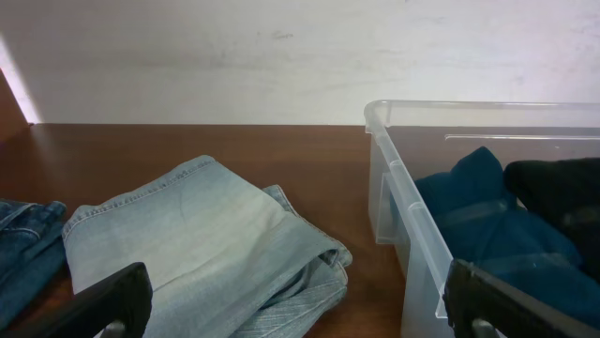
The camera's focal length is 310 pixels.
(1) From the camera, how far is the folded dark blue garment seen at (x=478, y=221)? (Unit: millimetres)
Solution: approx. 258 mm
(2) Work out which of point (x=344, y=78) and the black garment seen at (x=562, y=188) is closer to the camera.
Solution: the black garment seen at (x=562, y=188)
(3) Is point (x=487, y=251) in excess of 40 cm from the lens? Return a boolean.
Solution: false
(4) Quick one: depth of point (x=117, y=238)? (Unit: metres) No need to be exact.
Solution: approx. 0.29 m
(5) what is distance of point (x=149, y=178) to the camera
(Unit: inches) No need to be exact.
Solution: approx. 18 in
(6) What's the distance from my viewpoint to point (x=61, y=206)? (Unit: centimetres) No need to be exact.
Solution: approx. 30 cm
